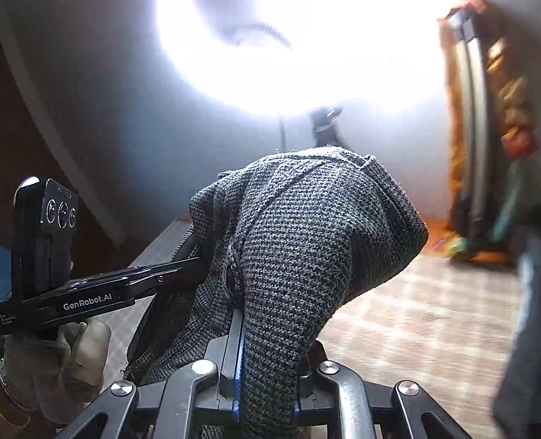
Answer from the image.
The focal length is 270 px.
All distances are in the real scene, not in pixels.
Question: Give me the direct distance from point column 435, row 126 to point column 404, row 288.
Answer: about 21.1 cm

Question: Could you estimate how far point column 435, row 126 is from the camera?
Answer: about 28.3 cm

Question: Distance of point column 290, row 292 from the lens?
Answer: about 7.7 cm

Question: what is distance between point column 272, row 368 and point column 208, row 156
Answer: about 55.7 cm

Question: Find the real distance, not the image one, between point column 381, row 91 and point column 290, row 292.
Answer: about 32.3 cm

